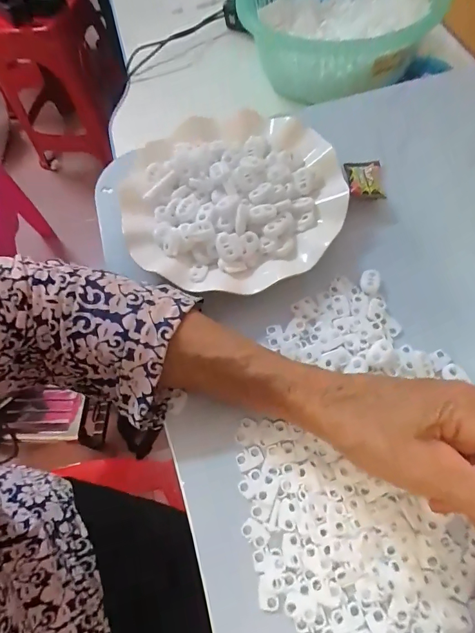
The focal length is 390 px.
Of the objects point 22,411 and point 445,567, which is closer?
point 445,567

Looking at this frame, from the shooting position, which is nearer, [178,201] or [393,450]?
[393,450]

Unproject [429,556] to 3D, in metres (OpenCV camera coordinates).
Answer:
(0.112, 0.140, 0.223)

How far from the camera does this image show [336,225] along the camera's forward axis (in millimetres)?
312

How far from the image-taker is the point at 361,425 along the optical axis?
19.5 centimetres

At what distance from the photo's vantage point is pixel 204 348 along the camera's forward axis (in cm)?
24.5

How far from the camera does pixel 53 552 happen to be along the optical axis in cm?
32.9

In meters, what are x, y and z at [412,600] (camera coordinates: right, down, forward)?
(0.099, 0.161, 0.216)

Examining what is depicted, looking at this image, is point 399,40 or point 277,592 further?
point 399,40

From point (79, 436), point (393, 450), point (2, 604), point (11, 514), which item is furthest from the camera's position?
point (79, 436)

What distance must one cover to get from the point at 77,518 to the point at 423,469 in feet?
1.079

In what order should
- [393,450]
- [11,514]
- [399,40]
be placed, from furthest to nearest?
1. [399,40]
2. [11,514]
3. [393,450]

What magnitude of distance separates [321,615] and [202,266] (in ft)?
0.796

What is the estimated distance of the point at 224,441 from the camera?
0.269 m

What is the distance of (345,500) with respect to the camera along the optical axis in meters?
0.239

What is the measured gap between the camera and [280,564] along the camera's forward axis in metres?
0.230

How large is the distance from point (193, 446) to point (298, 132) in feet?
0.918

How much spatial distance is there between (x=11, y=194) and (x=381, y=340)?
121.9cm

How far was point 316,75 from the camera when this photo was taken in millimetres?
466

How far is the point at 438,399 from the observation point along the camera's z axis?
0.190 m

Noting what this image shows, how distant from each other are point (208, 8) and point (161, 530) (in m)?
0.826

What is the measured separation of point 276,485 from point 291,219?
20.2cm

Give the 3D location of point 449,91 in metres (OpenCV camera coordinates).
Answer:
(0.207, -0.219, 0.388)
